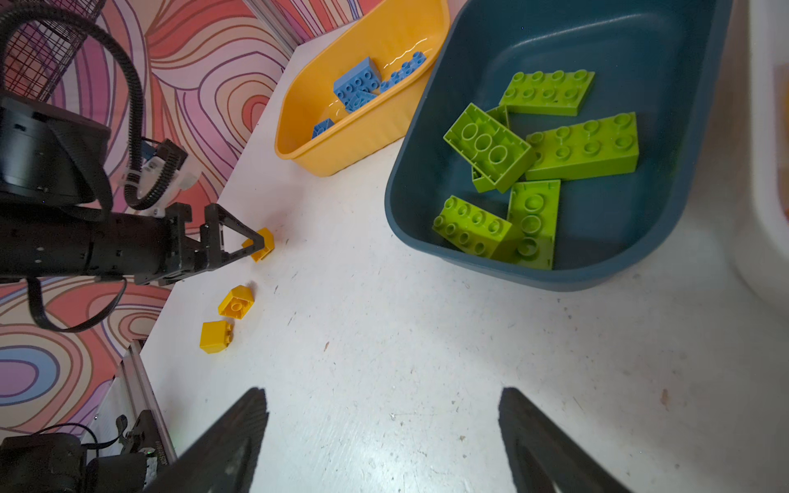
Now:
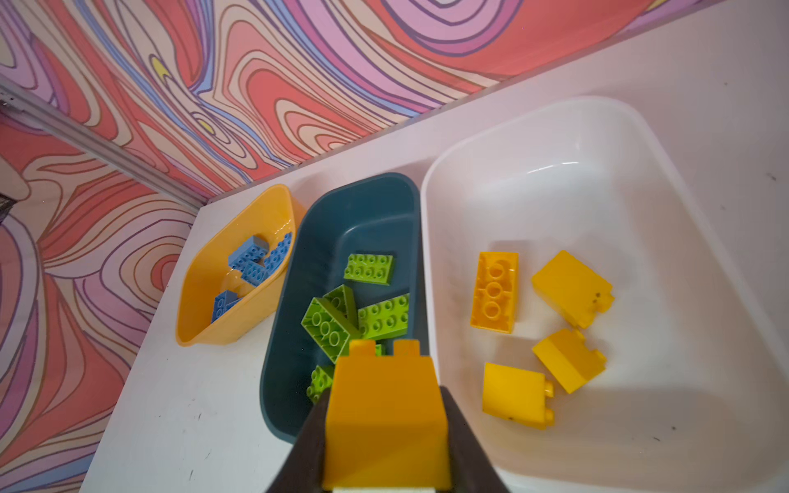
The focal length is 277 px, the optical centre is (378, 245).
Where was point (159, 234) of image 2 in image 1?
[253, 68]
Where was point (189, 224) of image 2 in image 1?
[281, 66]
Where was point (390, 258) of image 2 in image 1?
[590, 74]
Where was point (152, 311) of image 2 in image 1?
[240, 149]
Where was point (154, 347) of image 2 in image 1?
[243, 178]
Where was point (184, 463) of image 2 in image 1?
[269, 279]
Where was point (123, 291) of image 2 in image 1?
[217, 119]
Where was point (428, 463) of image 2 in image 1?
moved
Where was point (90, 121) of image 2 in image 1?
out of view
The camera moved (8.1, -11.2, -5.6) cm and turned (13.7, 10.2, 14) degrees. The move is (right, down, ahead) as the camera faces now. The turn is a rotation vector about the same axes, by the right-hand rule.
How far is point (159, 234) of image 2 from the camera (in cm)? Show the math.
In image 1: (253, 68)
Lens distortion: small, but non-square pixels can throw off triangulation
Estimated depth ≈ 70.1 cm
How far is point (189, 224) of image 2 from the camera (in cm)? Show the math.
In image 1: (281, 66)
Lens distortion: small, but non-square pixels can throw off triangulation
Estimated depth ≈ 76.2 cm
